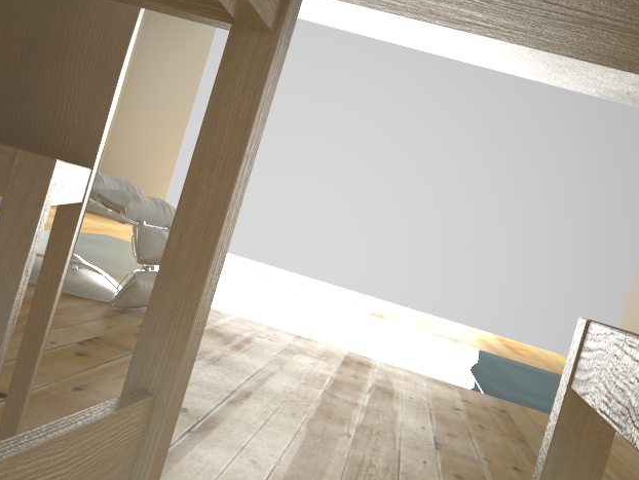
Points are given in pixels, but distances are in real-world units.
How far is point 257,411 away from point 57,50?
113 cm

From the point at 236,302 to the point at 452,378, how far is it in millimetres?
1130

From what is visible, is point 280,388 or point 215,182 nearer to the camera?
point 215,182

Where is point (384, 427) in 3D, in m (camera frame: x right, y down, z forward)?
(0.17, 0.50, 2.44)

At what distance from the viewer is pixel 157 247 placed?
10.0ft

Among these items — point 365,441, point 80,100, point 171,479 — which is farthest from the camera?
point 365,441

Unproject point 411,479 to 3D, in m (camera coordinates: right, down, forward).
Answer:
(0.19, 0.51, 1.95)

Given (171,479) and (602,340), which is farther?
(171,479)

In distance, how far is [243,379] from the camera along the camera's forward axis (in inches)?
98.5

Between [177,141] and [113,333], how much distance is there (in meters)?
6.70

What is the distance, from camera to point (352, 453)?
2019 millimetres

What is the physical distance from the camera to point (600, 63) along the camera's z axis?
1046 millimetres

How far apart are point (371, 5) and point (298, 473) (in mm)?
967

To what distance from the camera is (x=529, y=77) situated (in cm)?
876

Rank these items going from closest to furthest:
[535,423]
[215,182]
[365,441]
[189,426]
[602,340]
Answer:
[602,340] → [215,182] → [189,426] → [365,441] → [535,423]

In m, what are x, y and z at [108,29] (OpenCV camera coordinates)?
(-0.30, -0.30, 1.27)

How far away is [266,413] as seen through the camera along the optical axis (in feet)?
7.08

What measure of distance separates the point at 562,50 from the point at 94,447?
26.2 inches

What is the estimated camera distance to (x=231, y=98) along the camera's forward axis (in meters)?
0.94

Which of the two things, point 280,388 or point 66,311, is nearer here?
point 280,388

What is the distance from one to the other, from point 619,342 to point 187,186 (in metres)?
0.53

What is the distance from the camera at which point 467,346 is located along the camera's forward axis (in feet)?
20.3

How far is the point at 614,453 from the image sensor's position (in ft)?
10.7
